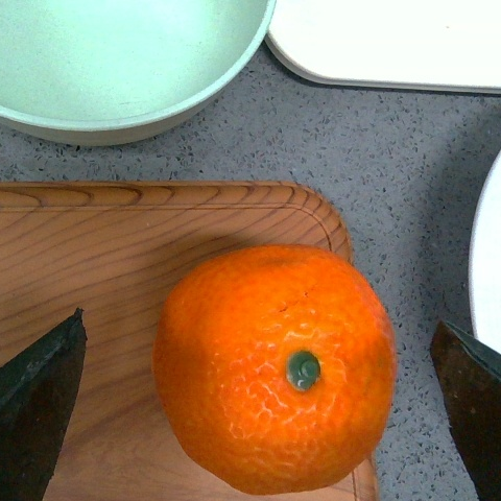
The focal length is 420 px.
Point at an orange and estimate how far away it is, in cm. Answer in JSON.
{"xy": [273, 354], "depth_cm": 9.8}
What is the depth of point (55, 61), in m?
0.178
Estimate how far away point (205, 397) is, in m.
0.100
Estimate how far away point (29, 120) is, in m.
0.119
